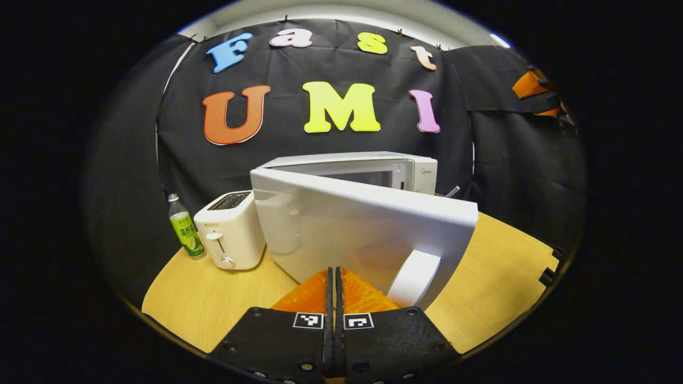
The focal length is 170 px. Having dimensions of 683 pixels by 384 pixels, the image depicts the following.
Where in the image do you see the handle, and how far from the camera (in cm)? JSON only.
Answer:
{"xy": [413, 278], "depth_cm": 9.2}

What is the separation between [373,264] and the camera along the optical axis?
13.7 centimetres

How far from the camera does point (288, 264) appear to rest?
10.58 inches

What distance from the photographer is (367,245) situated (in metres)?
0.14

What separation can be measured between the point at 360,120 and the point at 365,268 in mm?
718

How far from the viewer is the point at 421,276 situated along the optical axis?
0.297 ft

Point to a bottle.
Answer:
(185, 226)

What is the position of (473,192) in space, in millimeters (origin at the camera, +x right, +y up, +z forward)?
(889, 21, 878)

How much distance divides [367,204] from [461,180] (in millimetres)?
1045

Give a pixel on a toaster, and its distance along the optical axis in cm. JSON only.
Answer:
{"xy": [230, 230], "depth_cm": 27.7}

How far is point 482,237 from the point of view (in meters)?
0.38

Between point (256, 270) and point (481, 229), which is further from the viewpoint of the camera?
point (481, 229)

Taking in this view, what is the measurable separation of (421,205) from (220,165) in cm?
71.7

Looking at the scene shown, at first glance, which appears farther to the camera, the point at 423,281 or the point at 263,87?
the point at 263,87

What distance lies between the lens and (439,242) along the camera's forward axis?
0.311 ft

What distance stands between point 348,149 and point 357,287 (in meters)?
0.68

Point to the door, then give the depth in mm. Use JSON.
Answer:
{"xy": [368, 229], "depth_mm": 130}

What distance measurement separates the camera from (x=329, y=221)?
0.514 ft

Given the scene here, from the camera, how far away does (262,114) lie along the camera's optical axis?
1.882 ft

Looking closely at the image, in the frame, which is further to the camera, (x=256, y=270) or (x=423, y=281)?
(x=256, y=270)

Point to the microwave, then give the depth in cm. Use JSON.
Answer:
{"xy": [374, 167], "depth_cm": 33.7}

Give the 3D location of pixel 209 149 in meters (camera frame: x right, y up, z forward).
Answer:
(-0.528, 0.213, 0.525)
